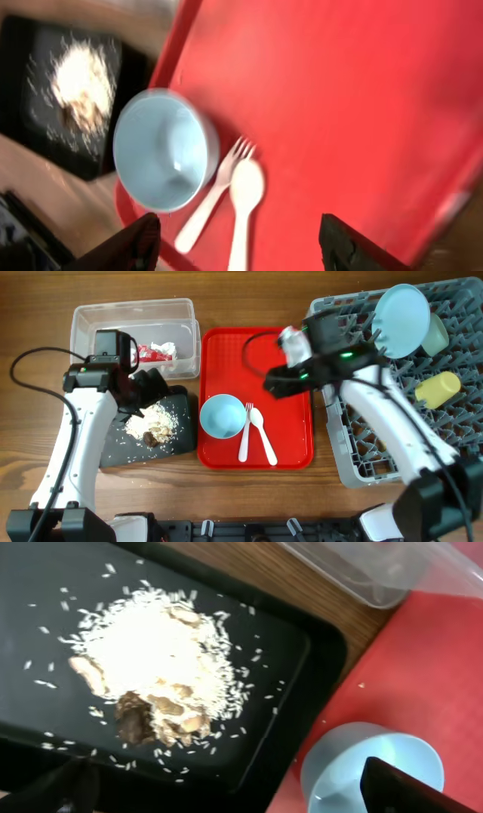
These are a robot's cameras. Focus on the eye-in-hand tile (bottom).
distance camera to the scraps at (155,663): 8.0 inches
the bowl at (340,784) observed depth: 10.9 inches
the spot at (426,543) to the bowl at (340,784) straight line: 8.9 inches
depth at the spot at (249,700): 9.3 inches
depth to the spot at (52,740): 8.4 inches
